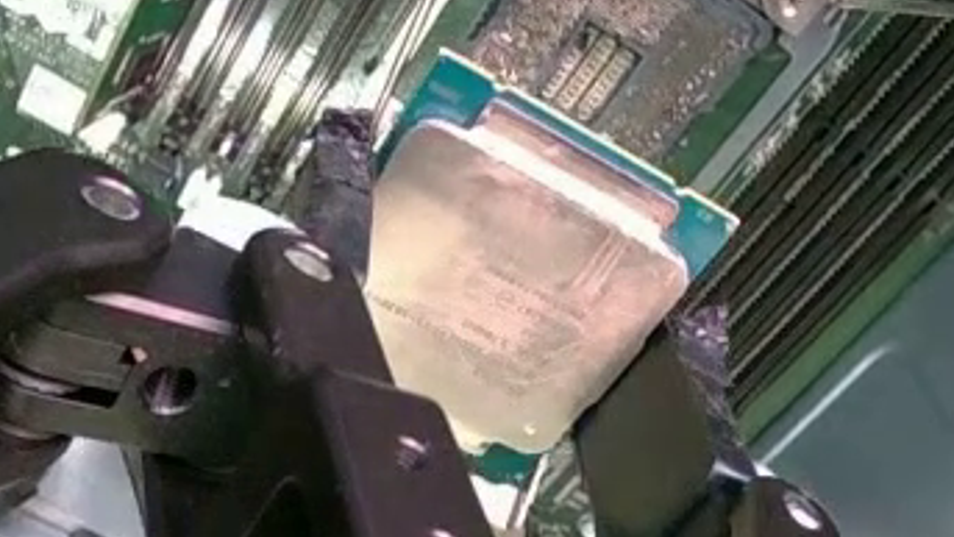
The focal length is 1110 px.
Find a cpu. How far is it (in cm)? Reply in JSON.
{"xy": [527, 279], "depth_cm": 14.4}
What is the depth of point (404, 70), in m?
0.23
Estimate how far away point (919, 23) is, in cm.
21.9
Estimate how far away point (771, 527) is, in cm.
11.7
